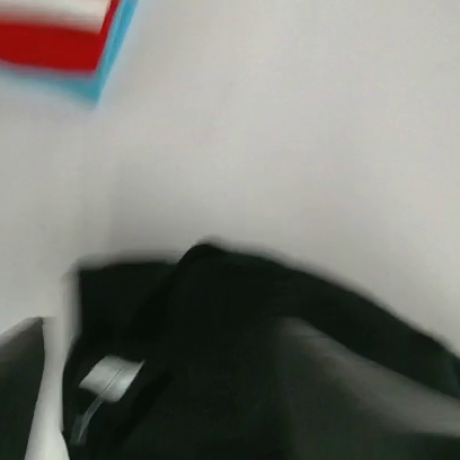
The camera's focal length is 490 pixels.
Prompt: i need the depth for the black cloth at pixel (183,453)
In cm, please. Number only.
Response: 25.9

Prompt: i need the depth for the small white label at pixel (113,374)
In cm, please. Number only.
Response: 26.3

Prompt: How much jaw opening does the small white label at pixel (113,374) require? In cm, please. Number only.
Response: 2.2

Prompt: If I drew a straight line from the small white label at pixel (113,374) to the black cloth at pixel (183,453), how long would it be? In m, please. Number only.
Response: 0.056

